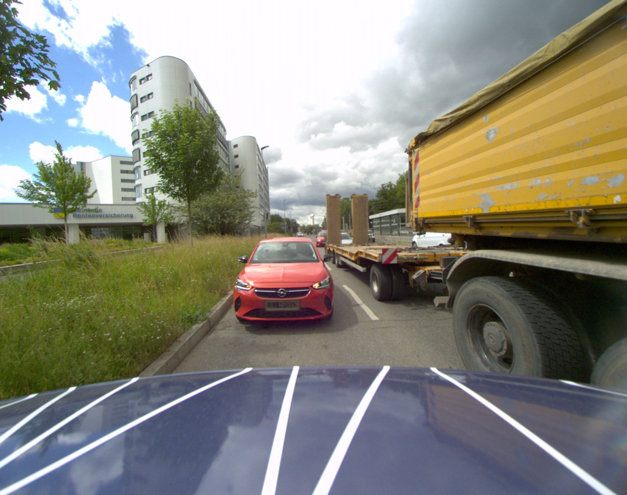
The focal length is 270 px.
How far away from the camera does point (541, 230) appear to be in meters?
1.77

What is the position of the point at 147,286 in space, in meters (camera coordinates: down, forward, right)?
(0.81, 5.46, -3.50)

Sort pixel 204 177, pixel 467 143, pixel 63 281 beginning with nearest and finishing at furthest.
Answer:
pixel 467 143, pixel 63 281, pixel 204 177

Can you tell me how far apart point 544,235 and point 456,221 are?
2.75 feet

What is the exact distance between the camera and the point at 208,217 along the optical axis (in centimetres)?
1875

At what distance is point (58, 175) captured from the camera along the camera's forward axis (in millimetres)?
15205

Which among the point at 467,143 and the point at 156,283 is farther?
the point at 156,283

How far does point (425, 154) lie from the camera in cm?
317

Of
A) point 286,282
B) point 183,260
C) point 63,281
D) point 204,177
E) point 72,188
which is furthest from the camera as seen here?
point 72,188

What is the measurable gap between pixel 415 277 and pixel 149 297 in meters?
5.35

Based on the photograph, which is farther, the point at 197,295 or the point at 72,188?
the point at 72,188

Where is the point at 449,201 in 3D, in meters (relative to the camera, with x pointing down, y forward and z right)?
(-0.47, 2.76, 1.36)

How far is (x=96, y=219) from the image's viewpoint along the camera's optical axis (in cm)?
3218

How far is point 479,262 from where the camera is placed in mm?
3010

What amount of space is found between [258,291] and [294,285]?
58 centimetres

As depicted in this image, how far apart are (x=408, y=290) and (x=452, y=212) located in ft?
11.6

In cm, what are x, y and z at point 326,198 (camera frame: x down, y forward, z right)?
(-262, 1426, 67)

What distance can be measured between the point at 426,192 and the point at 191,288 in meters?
4.52

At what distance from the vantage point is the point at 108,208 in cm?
3281

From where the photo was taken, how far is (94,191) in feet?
52.2

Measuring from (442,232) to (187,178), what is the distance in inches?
429

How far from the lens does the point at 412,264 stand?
5.39m

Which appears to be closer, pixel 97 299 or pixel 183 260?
pixel 97 299
